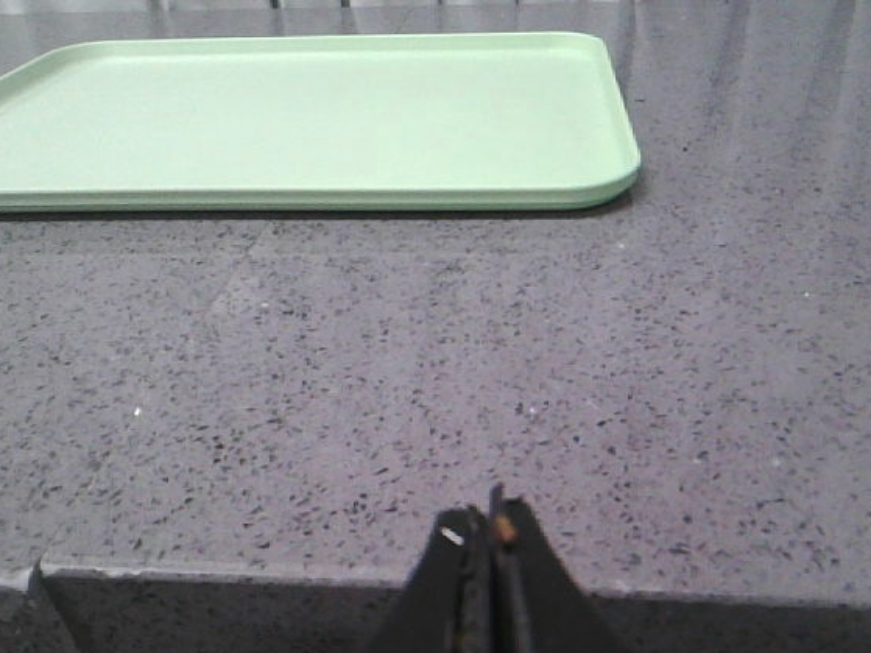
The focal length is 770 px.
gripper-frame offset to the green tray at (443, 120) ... Left 2 cm, up 4 cm, forward 34 cm.
